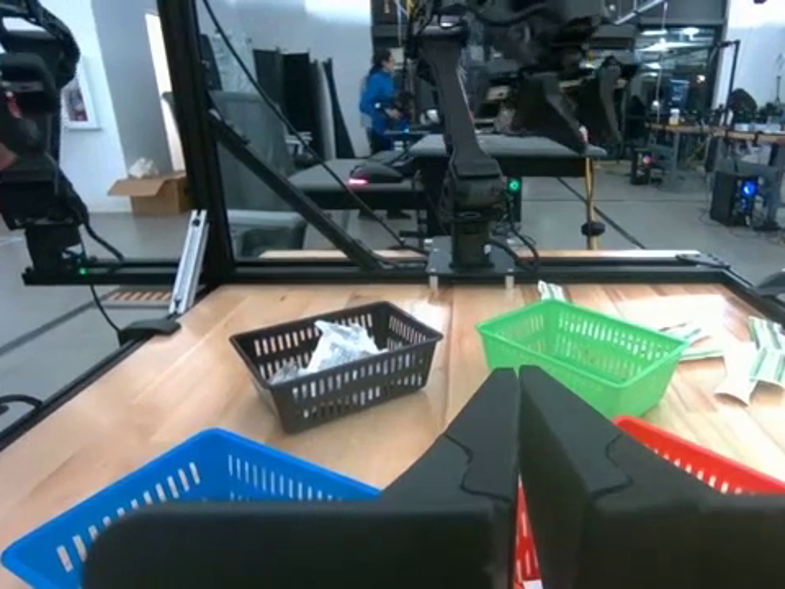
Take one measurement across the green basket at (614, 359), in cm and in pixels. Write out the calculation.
Actual size ~ 17.2 cm
Edges: (480, 325), (668, 386)
Size in the image = sqrt((668 - 480)**2 + (386 - 325)**2) = 198 px
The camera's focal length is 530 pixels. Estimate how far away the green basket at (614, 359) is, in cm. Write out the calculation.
Depth = focal length * actual size / size in the image = 530 * 17.2 / 198 = 46.0 cm
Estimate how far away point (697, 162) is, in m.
4.341
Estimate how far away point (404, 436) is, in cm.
41.9
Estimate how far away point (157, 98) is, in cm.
415.5
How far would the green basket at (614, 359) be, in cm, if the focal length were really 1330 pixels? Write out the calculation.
Depth = focal length * actual size / size in the image = 1330 * 17.2 / 198 = 115.5 cm
